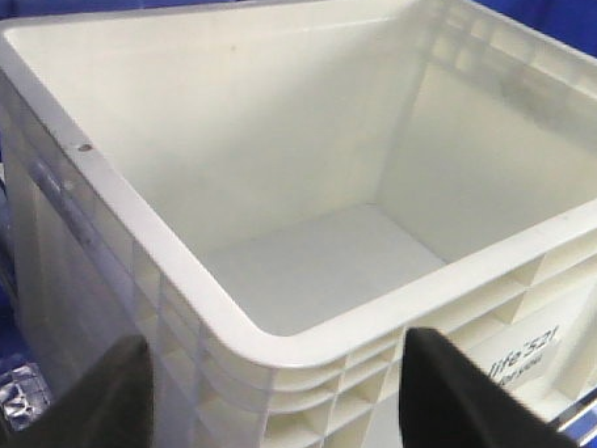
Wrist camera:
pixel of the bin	(306,151)
